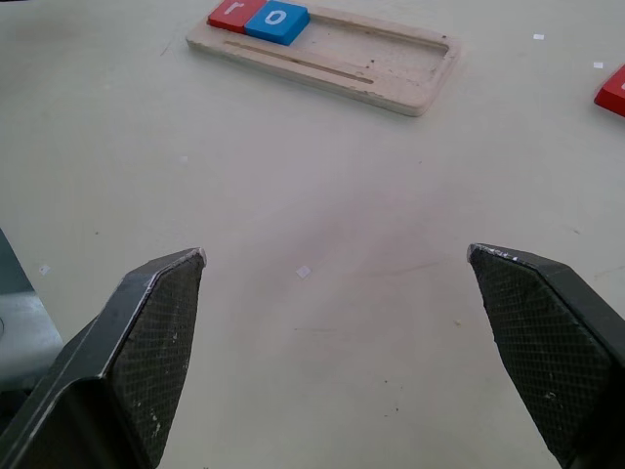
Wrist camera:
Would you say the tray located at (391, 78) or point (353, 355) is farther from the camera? Farther: the tray located at (391, 78)
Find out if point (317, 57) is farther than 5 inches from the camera yes
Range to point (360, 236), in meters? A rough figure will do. Approximately 0.17 meters.
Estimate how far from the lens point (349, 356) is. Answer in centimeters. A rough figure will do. 15 centimeters, roughly.
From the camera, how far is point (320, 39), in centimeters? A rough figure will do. Roughly 25 centimeters from the viewpoint.
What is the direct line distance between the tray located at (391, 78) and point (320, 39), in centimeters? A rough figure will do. approx 6 centimeters
